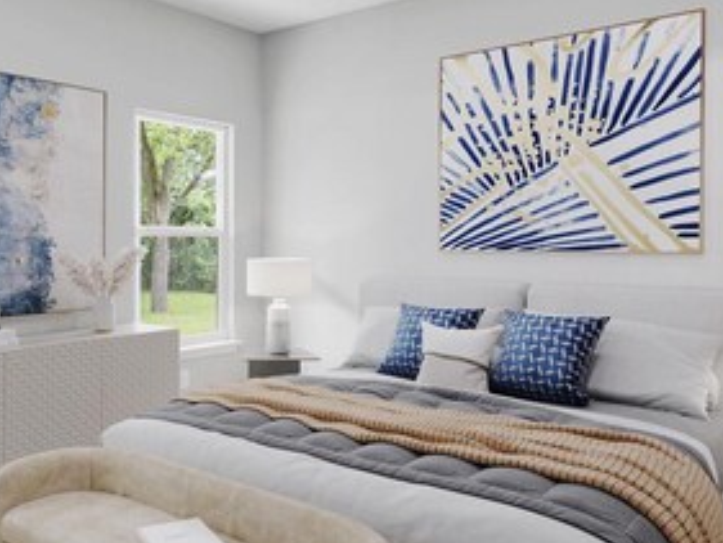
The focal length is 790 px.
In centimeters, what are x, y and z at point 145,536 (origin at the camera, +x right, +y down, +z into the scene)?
(-62, 75, 218)

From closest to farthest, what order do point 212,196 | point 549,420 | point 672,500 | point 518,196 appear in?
1. point 672,500
2. point 549,420
3. point 518,196
4. point 212,196

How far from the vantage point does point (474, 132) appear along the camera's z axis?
4.58 metres

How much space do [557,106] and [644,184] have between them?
59 cm

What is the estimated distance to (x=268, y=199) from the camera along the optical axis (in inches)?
217

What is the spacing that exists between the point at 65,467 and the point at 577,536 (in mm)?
1626

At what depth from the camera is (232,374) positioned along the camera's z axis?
5.23 meters

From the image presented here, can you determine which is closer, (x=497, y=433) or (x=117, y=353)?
(x=497, y=433)

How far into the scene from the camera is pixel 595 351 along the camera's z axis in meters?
3.70

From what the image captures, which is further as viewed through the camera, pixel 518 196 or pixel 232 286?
pixel 232 286

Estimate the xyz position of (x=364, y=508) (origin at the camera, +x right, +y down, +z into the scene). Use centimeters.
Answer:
(-1, 66, 228)

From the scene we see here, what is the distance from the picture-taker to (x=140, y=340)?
13.5 ft

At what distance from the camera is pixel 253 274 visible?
472 centimetres

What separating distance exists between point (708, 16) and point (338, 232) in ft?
7.68

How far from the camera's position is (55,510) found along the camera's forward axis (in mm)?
2433

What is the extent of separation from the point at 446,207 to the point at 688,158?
1257 millimetres

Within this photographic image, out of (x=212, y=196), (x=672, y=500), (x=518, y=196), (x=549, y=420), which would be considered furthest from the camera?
(x=212, y=196)

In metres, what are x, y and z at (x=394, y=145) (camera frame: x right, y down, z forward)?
(0.18, -0.78, 4.91)

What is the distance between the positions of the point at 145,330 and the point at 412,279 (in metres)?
1.57

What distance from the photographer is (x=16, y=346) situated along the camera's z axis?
3510mm

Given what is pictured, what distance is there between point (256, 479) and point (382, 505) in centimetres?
46

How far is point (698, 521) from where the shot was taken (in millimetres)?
2405
